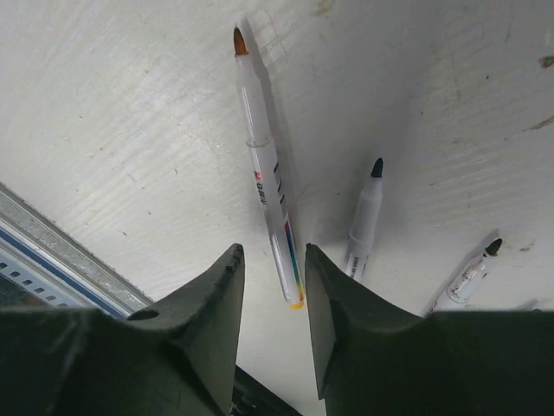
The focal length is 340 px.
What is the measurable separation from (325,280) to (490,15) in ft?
0.27

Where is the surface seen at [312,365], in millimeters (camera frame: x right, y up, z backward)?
(24, -111, -241)

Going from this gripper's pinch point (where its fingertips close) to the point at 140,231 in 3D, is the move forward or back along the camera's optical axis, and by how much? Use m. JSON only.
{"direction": "forward", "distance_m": 0.031}

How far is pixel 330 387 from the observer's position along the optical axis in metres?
0.08

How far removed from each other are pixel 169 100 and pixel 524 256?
148mm

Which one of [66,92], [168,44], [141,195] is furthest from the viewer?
[141,195]

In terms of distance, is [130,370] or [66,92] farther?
[66,92]

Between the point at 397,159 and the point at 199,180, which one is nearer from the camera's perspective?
the point at 397,159

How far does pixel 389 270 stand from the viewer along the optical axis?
154 mm

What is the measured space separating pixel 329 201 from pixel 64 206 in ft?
0.47

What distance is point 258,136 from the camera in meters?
0.12

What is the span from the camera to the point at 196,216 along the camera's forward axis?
16.0 cm

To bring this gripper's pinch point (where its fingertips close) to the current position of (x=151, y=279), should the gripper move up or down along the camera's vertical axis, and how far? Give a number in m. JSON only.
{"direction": "down", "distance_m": 0.026}

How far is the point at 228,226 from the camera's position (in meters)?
0.16

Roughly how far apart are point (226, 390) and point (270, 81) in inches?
3.70

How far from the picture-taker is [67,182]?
166 mm

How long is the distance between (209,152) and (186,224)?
4.8cm

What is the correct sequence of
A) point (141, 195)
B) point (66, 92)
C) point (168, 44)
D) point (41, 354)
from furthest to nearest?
point (141, 195)
point (66, 92)
point (168, 44)
point (41, 354)

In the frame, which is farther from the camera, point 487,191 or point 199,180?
point 199,180

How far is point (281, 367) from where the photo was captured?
0.841ft

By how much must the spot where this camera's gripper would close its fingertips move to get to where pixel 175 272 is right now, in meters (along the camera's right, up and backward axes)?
(-0.059, -0.019, -0.049)

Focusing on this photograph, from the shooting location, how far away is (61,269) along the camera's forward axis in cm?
24.2

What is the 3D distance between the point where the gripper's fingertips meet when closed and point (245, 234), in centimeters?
1.9

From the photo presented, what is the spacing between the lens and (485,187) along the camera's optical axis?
11.5cm

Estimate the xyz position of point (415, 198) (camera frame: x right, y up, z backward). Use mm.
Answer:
(51, 4, -124)

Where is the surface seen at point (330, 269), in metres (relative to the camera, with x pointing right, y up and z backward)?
(0.017, -0.019, -0.108)

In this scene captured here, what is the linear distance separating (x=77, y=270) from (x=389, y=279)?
212mm
